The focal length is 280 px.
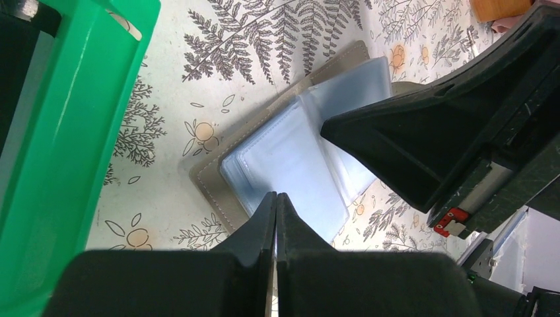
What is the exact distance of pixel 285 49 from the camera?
0.172 meters

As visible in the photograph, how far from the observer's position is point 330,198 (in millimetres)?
195

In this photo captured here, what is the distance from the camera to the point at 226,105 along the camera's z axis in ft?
0.505

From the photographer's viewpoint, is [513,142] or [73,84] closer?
[73,84]

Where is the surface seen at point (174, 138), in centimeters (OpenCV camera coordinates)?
(-5.3, -1.1, 14.0)

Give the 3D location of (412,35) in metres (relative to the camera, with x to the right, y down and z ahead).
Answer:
(0.116, -0.111, 0.249)

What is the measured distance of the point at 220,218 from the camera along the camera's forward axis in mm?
161

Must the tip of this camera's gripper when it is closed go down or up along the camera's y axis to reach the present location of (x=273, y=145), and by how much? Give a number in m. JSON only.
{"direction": "up", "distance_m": 0.028}

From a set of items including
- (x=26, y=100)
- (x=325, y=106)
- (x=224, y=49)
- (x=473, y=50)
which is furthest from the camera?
(x=473, y=50)

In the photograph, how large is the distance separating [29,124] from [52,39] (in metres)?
0.046

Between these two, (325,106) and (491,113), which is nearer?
(491,113)

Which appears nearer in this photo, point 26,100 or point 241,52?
point 26,100

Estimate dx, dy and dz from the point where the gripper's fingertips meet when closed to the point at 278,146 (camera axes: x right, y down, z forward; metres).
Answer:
(0.000, -0.027, 0.014)

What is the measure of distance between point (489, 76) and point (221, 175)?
131mm

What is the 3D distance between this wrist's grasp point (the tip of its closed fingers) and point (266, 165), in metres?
0.020

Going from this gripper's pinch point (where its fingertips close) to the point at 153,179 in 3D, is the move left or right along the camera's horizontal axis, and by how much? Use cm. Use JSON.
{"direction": "left", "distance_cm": 6.0}

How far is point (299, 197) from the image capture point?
0.581ft

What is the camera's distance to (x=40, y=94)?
3.07 inches

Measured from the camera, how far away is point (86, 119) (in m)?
0.086

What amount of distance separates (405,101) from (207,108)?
0.340 ft

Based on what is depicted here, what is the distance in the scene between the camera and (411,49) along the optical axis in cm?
25.0

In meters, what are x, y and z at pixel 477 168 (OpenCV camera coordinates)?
(0.083, 0.003, 0.119)

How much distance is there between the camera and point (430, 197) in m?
0.151

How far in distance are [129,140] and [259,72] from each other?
7.8cm

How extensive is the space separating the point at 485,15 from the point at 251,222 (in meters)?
0.366

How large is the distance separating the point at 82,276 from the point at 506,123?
0.143m

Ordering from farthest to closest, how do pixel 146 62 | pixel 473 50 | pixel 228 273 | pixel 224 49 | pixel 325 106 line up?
pixel 473 50, pixel 325 106, pixel 224 49, pixel 146 62, pixel 228 273
